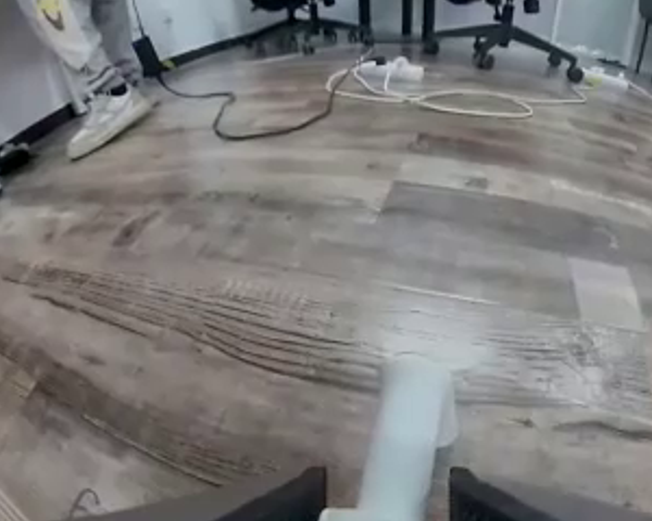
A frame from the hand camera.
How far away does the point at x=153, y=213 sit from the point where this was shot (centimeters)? 48.3
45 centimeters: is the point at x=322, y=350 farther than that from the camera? No.
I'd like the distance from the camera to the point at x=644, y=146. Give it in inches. 20.6
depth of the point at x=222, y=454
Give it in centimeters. 20.4
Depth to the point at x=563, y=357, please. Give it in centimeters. 20.8
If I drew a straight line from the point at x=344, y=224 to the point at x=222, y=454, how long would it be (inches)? 10.4
